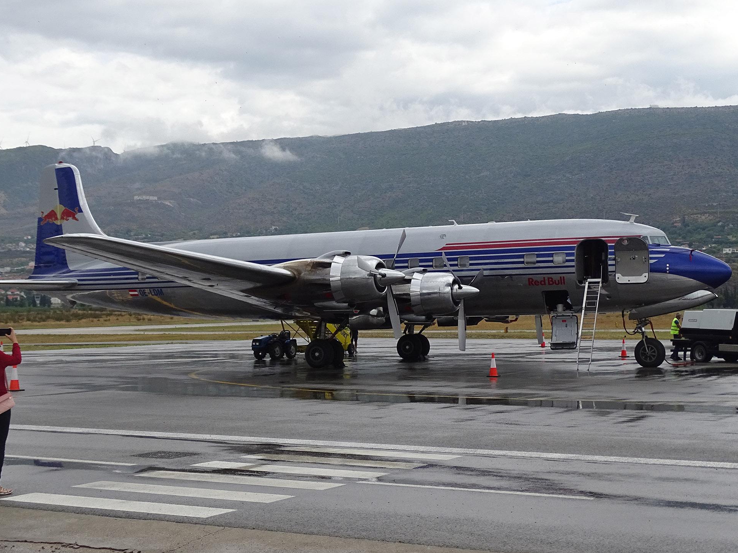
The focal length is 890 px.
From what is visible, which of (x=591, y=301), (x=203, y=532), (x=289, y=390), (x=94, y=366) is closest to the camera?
(x=203, y=532)

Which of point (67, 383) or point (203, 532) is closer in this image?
point (203, 532)

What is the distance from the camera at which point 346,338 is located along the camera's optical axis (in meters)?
30.0

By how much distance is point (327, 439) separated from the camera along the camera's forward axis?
514 inches

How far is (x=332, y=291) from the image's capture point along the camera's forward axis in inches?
943

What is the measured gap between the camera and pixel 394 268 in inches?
1048

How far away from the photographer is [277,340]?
30.3 m

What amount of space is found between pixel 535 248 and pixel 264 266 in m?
7.60

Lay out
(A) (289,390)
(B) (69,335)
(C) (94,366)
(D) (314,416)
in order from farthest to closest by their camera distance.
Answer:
(B) (69,335) → (C) (94,366) → (A) (289,390) → (D) (314,416)

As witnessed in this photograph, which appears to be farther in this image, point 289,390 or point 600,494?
point 289,390

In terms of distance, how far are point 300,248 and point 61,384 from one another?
853cm

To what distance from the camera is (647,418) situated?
47.3 feet

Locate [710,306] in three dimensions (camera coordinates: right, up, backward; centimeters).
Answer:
(2573, -227, -6664)

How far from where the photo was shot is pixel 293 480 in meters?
9.99

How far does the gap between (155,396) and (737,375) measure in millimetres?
14092

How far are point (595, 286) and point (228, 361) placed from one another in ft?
43.0

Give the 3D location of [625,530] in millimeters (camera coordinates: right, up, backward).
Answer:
(2158, -2145, -7471)

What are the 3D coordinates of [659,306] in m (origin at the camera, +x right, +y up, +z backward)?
(8.11, -0.84, -24.74)

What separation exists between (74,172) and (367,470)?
25.3 meters

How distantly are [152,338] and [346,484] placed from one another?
43.1 m

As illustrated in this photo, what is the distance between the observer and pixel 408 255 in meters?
26.5

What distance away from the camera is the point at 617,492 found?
29.4ft
